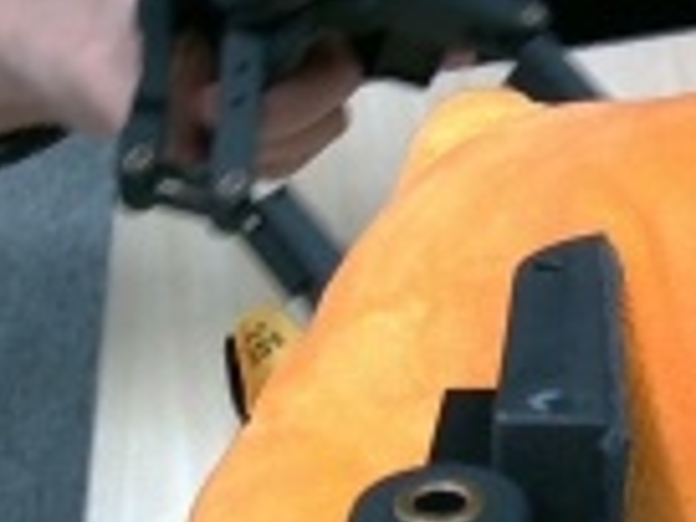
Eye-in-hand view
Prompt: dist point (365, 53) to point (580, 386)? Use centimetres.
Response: approx. 27.4 cm

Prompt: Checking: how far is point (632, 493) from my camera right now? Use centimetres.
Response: approx. 8.1 cm

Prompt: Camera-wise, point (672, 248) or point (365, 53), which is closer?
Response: point (672, 248)

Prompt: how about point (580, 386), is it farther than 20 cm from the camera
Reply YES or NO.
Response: NO

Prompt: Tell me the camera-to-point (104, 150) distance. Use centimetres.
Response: approx. 164.9 cm

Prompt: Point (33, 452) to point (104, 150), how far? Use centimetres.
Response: approx. 51.0 cm

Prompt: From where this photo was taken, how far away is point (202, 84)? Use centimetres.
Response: approx. 30.4 cm

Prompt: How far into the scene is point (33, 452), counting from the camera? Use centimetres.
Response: approx. 128.6 cm

